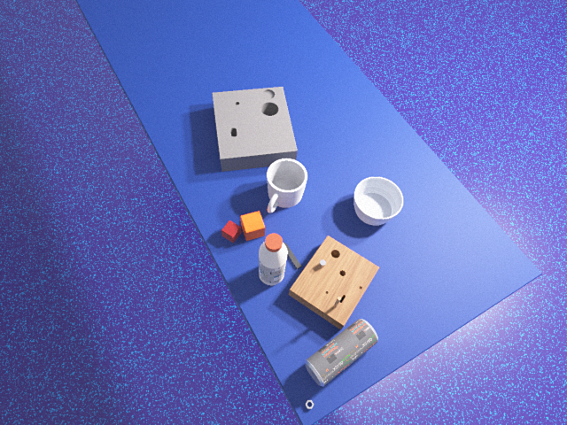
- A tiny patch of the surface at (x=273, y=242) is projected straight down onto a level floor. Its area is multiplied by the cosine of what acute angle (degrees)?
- 0 deg.
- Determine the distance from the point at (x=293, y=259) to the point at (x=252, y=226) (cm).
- 10.9 centimetres.
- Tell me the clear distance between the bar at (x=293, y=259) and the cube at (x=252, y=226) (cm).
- 4.1 centimetres.
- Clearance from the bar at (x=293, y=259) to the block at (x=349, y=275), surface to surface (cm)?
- 1.1 centimetres.
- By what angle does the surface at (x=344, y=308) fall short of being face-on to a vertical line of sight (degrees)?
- 0 deg.
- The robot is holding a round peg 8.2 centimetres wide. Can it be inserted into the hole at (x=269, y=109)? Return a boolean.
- False
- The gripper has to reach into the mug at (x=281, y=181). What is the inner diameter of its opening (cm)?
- 7.5 centimetres.
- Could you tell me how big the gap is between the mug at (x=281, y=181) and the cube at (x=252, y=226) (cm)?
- 1.7 centimetres.
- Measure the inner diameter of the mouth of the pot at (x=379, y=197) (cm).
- 10.0 centimetres.
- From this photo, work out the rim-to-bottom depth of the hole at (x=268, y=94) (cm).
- 0.6 centimetres.
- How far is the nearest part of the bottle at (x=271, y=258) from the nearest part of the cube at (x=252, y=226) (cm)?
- 5.7 centimetres.
